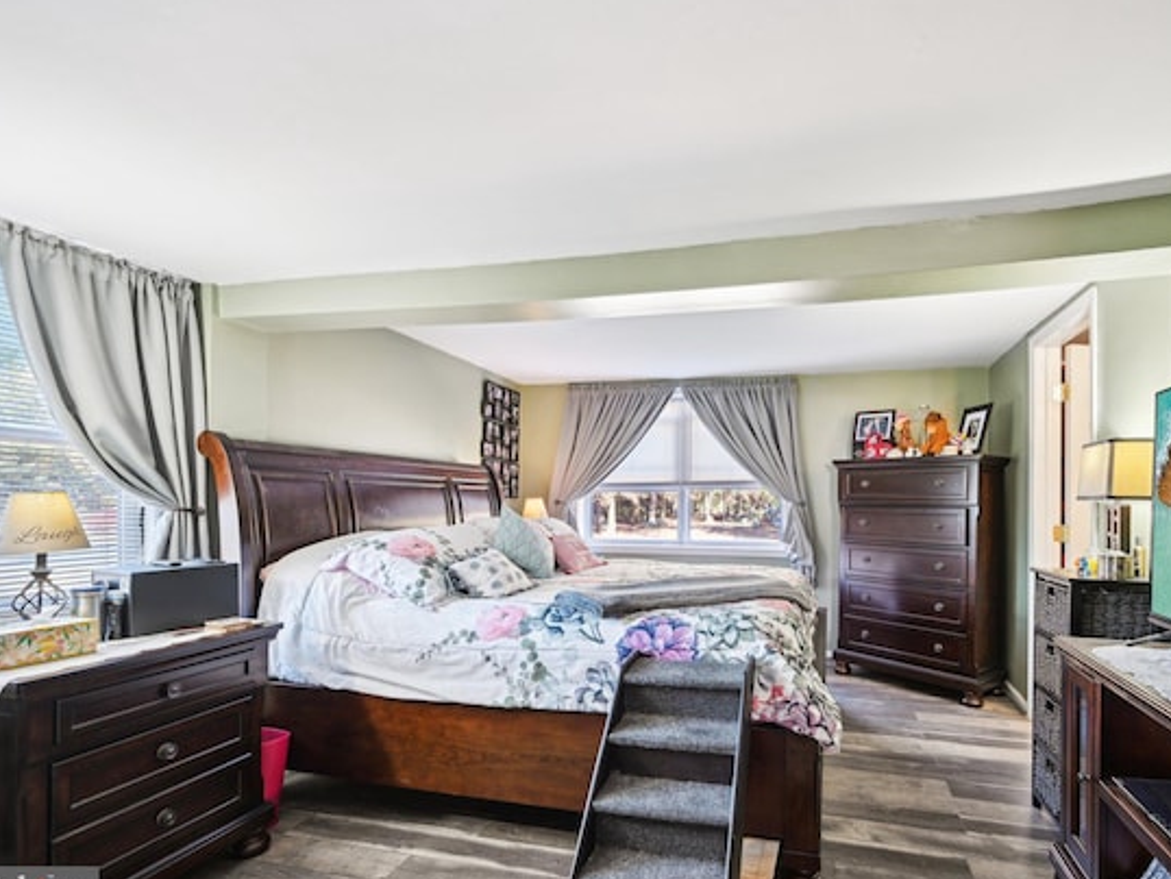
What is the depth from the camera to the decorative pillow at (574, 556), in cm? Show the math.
Edges: (555, 562), (605, 562)
True size across the line of sight ≈ 30.4 cm
Size in the image = 605 - 555 = 50 px
Focal length ≈ 660 px
Distance = focal length × true size / size in the image = 660 × 30.4 / 50 = 401.3 cm
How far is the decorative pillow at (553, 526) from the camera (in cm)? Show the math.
Edges: (535, 520), (578, 533)
True size across the line of sight ≈ 29.7 cm
Size in the image = √((578 - 535)² + (533 - 520)²) = 45 px
Distance = focal length × true size / size in the image = 660 × 29.7 / 45 = 435.6 cm
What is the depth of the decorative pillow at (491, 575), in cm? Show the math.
Edges: (450, 577), (530, 577)
True size across the line of sight ≈ 37.1 cm
Size in the image = 530 - 450 = 80 px
Distance = focal length × true size / size in the image = 660 × 37.1 / 80 = 306.1 cm
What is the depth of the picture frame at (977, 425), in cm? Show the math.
Edges: (979, 404), (967, 454)
True size across the line of sight ≈ 35.9 cm
Size in the image = √((979 - 967)² + (454 - 404)²) = 51 px
Distance = focal length × true size / size in the image = 660 × 35.9 / 51 = 464.6 cm
